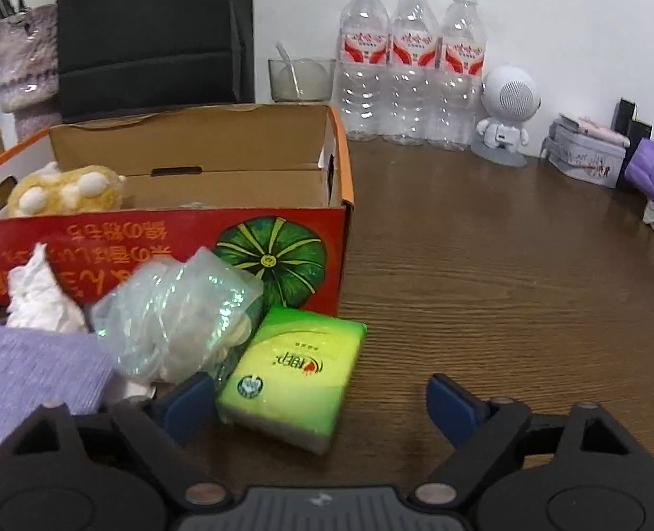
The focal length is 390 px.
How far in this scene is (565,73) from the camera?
1.530 feet

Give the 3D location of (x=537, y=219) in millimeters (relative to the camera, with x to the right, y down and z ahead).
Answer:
(210, -48, 352)

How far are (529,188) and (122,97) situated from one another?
51.3 centimetres

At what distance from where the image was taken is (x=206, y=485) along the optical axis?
5.6 centimetres

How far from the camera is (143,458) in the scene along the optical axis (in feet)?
0.20

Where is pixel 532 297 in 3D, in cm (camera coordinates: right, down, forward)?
(14.5, 2.1, 25.0)

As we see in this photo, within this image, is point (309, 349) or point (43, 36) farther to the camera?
point (43, 36)

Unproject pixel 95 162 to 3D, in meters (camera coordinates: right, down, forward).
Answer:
(-0.263, -0.121, 0.382)

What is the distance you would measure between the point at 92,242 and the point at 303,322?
0.12 m

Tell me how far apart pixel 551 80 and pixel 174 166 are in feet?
1.77

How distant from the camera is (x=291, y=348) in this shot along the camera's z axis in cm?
17.4

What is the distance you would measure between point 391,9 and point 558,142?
30.7cm

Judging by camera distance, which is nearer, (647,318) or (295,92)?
(647,318)

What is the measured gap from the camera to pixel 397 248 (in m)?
0.29

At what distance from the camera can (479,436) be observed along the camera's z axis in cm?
7.2

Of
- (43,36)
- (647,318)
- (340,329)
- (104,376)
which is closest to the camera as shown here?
(104,376)

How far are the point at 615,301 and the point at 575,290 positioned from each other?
0.131 feet

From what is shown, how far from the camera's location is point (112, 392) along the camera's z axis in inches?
5.45

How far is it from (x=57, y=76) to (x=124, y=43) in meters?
0.14

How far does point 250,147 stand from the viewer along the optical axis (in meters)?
0.39

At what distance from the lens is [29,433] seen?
0.208 feet

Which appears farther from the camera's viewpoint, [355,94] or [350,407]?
[355,94]

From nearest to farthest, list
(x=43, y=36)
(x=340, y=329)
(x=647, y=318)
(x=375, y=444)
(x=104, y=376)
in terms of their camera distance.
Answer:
1. (x=104, y=376)
2. (x=375, y=444)
3. (x=340, y=329)
4. (x=647, y=318)
5. (x=43, y=36)
